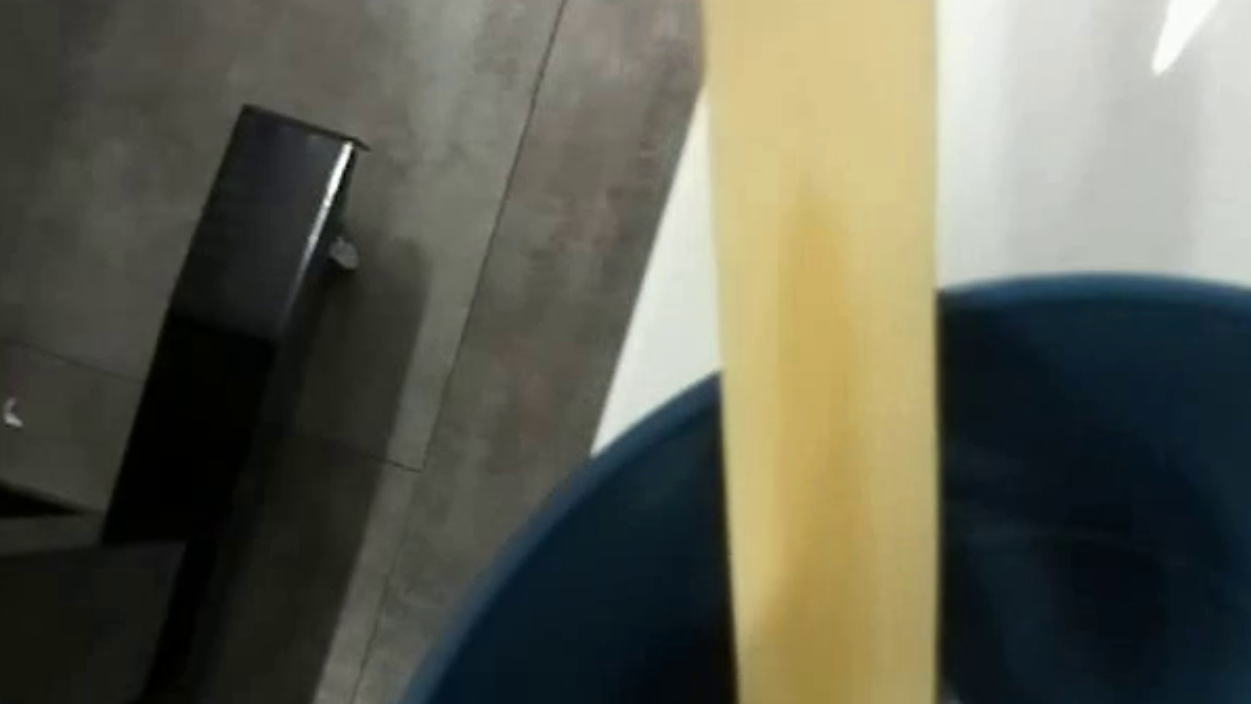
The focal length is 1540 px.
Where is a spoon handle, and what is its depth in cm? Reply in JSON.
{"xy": [832, 430], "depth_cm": 15.8}
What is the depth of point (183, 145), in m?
1.035
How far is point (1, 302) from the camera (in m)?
1.040
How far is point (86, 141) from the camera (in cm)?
103.4
